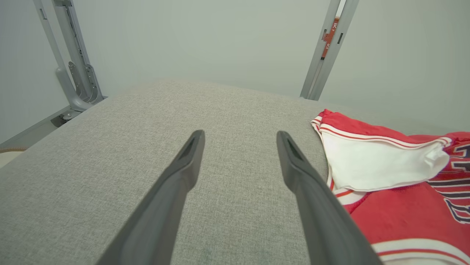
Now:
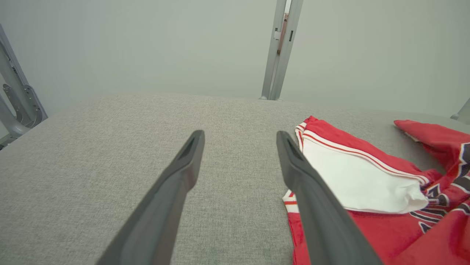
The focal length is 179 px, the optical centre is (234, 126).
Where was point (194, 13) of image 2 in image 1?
[246, 10]
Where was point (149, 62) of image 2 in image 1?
[197, 54]
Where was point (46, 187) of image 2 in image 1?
[124, 149]
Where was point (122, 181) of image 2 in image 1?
hidden
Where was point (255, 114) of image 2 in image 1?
[301, 111]
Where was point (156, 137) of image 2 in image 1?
[213, 121]
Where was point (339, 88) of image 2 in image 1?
[384, 96]
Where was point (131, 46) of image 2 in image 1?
[183, 37]
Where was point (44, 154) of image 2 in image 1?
[120, 123]
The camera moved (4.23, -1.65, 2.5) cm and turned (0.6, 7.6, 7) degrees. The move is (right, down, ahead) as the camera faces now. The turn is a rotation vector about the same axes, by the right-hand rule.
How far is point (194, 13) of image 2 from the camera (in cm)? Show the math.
Match in image 1: (246, 10)
Lens distortion: small
With the camera's turn undone = (246, 10) rotated by (-0.6, -7.6, -7) degrees = (208, 13)
Disparity in x = 208 - 194 = 14 px
Pixels from centre = 208 - 234 = -26 px
Depth = (focal length * move right - pixels from centre * move ahead) / disparity = (179 * 4.23 - (-26) * 2.5) / 14 = (757.17 - (-65)) / 14 = 822.17 / 14 = 58.7 cm
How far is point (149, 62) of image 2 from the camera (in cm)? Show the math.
Match in image 1: (197, 54)
Lens distortion: small
With the camera's turn undone = (197, 54) rotated by (-0.6, -7.6, -7) degrees = (163, 60)
Disparity in x = 163 - 149 = 14 px
Pixels from centre = 163 - 234 = -71 px
Depth = (focal length * move right - pixels from centre * move ahead) / disparity = (179 * 4.23 - (-71) * 2.5) / 14 = (757.17 - (-177.5)) / 14 = 934.67 / 14 = 66.8 cm
